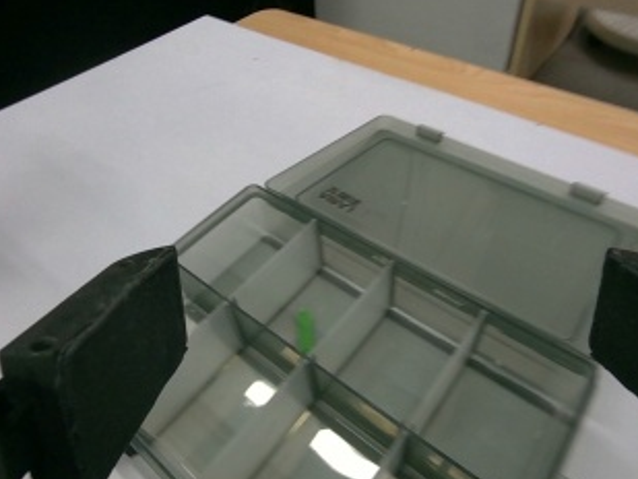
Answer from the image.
(1) Find the depth of pixel (347, 143). (Unit: millimetres) Just the number.
Solution: 319
(2) the depth at pixel (172, 48) (millimetres)? Just the number.
Solution: 483
(3) Find the distance between pixel (157, 182) and pixel (544, 62). (Unit: millimetres) Just the number.
Solution: 1653
(4) Distance between pixel (172, 48) and pixel (539, 273) please
(Unit: millimetres) Just the number.
Solution: 429
